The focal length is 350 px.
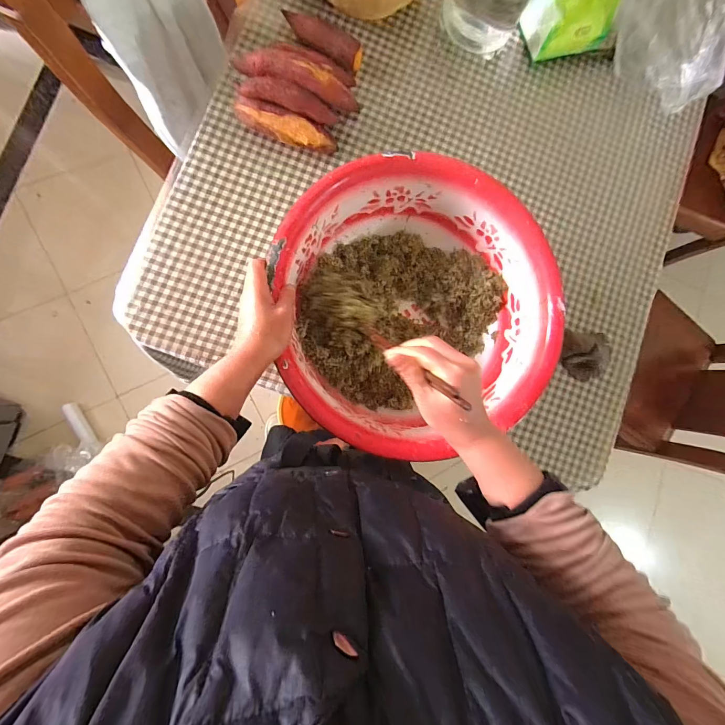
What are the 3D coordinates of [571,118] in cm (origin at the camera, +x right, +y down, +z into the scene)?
(38.0, -44.5, 63.5)

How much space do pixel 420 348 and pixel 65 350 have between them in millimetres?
1412

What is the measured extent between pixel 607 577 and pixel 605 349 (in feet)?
1.442

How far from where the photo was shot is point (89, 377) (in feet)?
4.122

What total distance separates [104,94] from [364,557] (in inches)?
30.92

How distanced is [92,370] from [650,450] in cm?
192.4

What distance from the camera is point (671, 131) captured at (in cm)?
66.9

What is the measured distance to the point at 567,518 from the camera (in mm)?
304

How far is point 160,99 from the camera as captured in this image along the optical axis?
2.140ft

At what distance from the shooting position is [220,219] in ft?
1.781

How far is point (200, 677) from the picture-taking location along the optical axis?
0.467 ft

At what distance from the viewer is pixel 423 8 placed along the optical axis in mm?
606

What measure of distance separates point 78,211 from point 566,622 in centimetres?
190.8

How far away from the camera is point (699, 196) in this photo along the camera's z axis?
1199mm

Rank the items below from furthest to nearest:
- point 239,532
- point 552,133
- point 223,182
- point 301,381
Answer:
point 552,133 > point 223,182 > point 301,381 > point 239,532

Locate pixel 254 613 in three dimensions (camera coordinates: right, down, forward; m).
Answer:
(-0.050, 0.116, 0.161)

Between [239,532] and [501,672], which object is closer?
[501,672]

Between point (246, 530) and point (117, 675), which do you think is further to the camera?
point (246, 530)

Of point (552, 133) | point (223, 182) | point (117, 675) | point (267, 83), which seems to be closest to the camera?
point (117, 675)

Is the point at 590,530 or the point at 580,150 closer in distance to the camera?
the point at 590,530

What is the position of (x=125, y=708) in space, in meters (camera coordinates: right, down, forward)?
(-0.091, 0.132, 0.133)

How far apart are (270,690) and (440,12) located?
89.6cm

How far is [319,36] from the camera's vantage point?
546 millimetres
